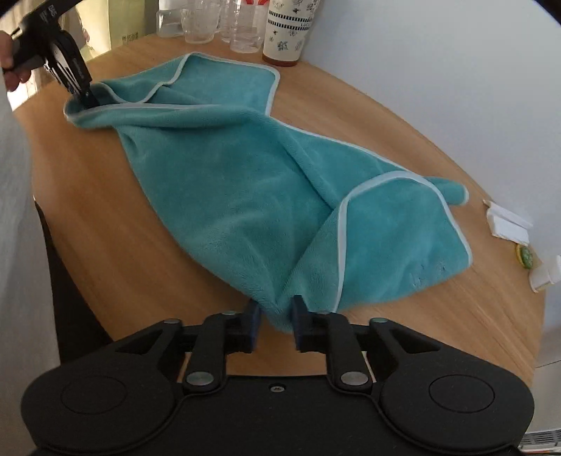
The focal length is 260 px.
Q1. Give a pixel on the patterned cup, and its distance along the optical axis in inches.
A1. (288,31), 12 inches

Q2. How much distance lies between pixel (399,427) and the round wooden table at (403,140), point to point? No need to be exact.
A2. 15 inches

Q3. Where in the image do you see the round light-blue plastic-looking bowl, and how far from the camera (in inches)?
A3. round light-blue plastic-looking bowl not visible

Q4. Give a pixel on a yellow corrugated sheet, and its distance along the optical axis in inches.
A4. no yellow corrugated sheet visible

